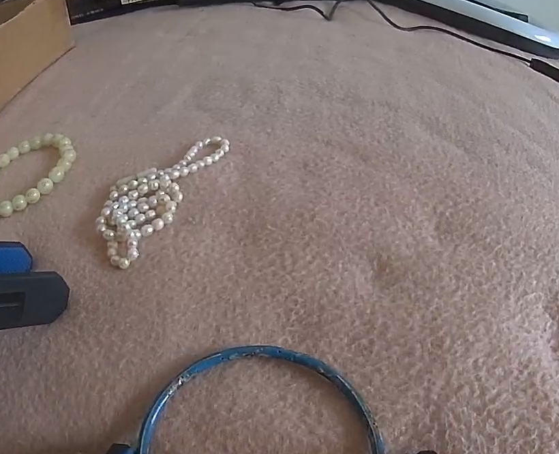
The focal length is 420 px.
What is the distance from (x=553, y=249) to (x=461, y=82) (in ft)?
0.55

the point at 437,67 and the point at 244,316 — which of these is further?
the point at 437,67

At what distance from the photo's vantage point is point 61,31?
30.6cm

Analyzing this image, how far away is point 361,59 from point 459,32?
183 millimetres

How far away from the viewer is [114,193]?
16.9 centimetres

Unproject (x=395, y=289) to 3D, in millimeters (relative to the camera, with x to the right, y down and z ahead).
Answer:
(41, 21, 144)

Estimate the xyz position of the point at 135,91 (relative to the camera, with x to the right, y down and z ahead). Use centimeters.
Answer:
(-8.9, -9.1, 24.9)

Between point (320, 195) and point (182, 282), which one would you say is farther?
point (320, 195)

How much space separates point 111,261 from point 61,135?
4.57 inches

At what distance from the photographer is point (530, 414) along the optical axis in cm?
11.0

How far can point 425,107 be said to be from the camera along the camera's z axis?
0.788ft

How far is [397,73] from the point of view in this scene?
276 millimetres

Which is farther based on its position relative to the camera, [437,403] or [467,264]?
[467,264]

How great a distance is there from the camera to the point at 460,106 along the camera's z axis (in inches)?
9.81

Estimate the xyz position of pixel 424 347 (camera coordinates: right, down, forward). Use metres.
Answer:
(0.048, 0.038, 0.127)

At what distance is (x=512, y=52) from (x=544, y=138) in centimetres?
19.8

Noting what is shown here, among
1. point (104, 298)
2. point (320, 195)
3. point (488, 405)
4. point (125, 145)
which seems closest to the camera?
point (488, 405)

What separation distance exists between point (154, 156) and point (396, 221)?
114mm

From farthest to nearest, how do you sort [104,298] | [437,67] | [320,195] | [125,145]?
[437,67], [125,145], [320,195], [104,298]

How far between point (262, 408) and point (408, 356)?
0.05m

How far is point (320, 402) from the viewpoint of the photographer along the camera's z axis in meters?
0.11

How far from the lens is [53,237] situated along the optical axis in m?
0.16

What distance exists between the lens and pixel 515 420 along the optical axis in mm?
109
